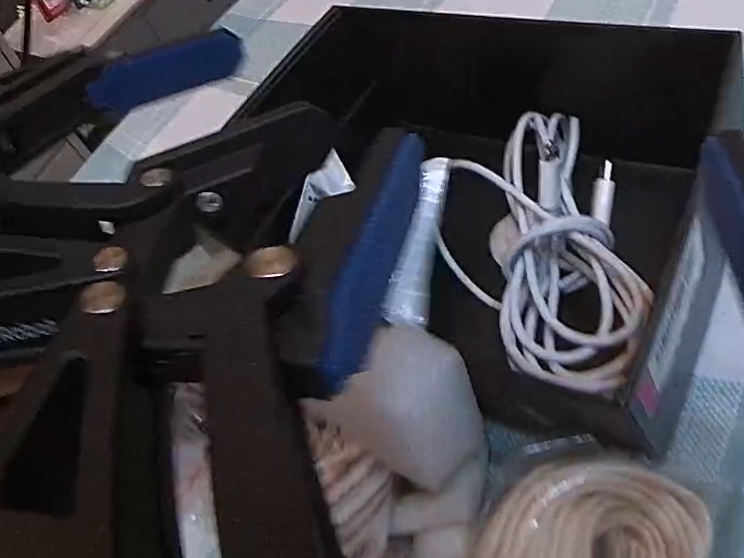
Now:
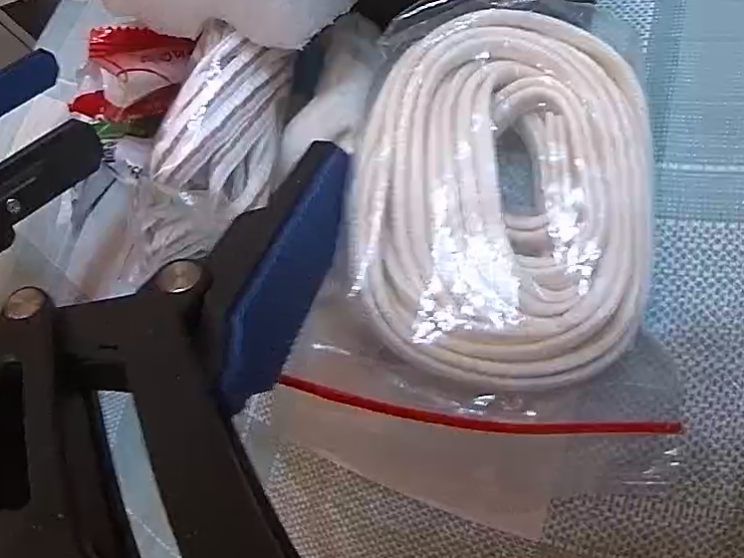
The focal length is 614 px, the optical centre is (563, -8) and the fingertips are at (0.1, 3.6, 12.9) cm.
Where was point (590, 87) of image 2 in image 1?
[672, 522]
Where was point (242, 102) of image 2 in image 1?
[364, 504]
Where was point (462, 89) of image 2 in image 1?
[568, 521]
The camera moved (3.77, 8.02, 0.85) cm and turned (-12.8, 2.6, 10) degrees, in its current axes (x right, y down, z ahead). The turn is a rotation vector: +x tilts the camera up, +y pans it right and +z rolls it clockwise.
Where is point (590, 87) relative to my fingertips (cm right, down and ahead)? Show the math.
In image 1: (672, 522)
Lens distortion: too large to triangulate
Depth ≈ 12.6 cm
Right of the camera = (x - centre x) * depth / focal length = (590 - 563) * 12.6 / 614 = 0.6 cm
Down from the camera = (y - centre y) * depth / focal length = (87 - (-8)) * 12.6 / 614 = 1.9 cm
From the fingertips = (right, down, depth) - fingertips = (0.6, 1.9, 12.6) - (0.1, 3.6, 12.9) = (0.5, -1.7, -0.3) cm
Would the fingertips close on that exact spot? maybe
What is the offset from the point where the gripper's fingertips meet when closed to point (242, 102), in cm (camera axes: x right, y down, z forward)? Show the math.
In image 1: (364, 504)
Lens distortion: too large to triangulate
Depth ≈ 12.2 cm
Right of the camera ≈ -7.2 cm
Down from the camera ≈ 2.4 cm
From the fingertips = (right, down, depth) - fingertips = (-7.2, 2.4, 12.2) - (0.1, 3.6, 12.9) = (-7.3, -1.2, -0.7) cm
Would the fingertips close on that exact spot? no
